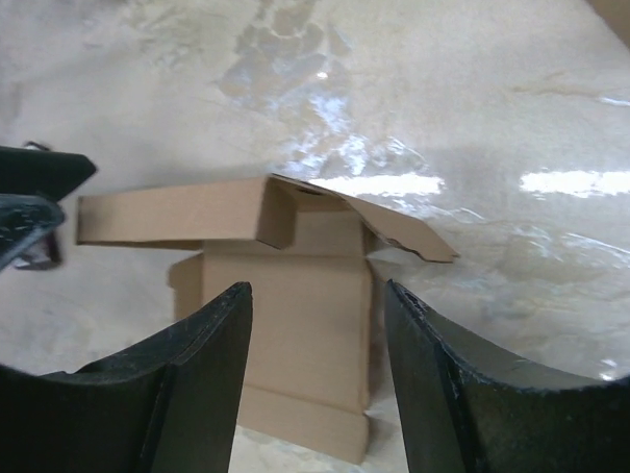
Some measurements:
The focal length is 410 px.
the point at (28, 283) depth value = 41.7 cm
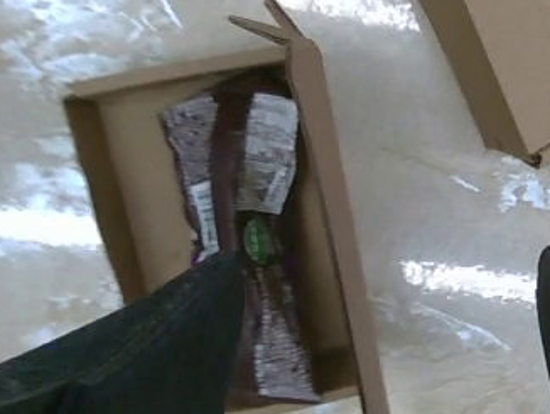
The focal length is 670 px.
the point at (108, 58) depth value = 26.2 cm
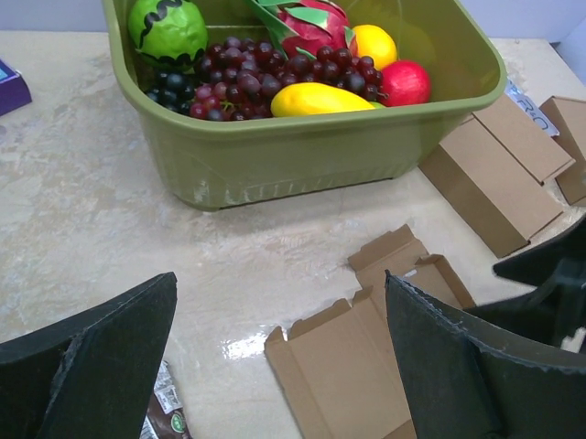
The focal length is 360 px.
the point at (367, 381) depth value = 35.9 cm
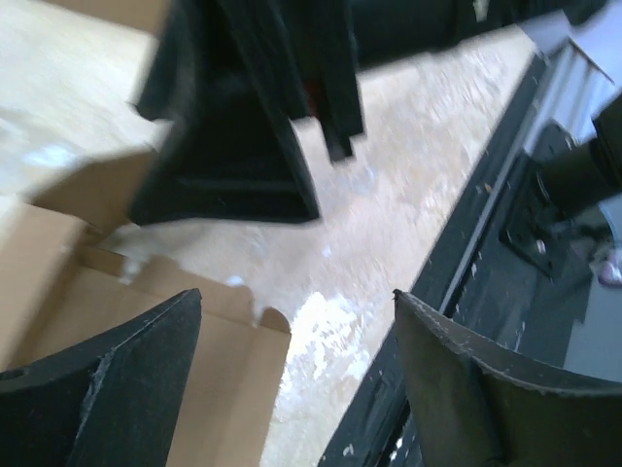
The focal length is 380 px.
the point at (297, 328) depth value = 25.0 cm
